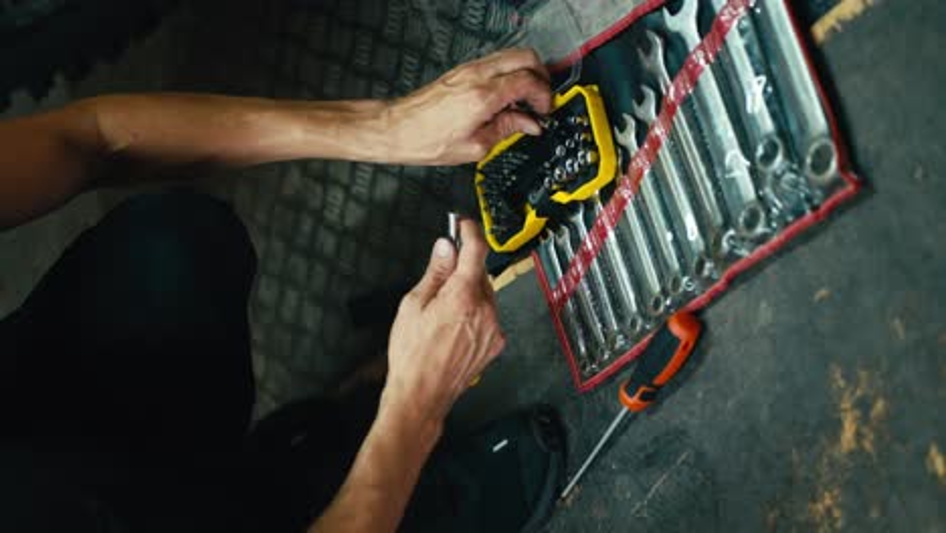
**Question:** I'd like the real length of the screwdriver with orange handle located at 649,376, please. (Unit: centimeters)
**Answer:** About 18.4 centimetres.

**Question:** What does the metal tool located at 688,146 measure lengthwise, in centimeters?
**Answer:** Estimated 18.7 centimetres.

**Question:** how far between the screwdriver with orange handle located at 649,376 and the metal tool located at 688,146
(Unit: centimeters)
**Answer:** roughly 19.2 centimetres

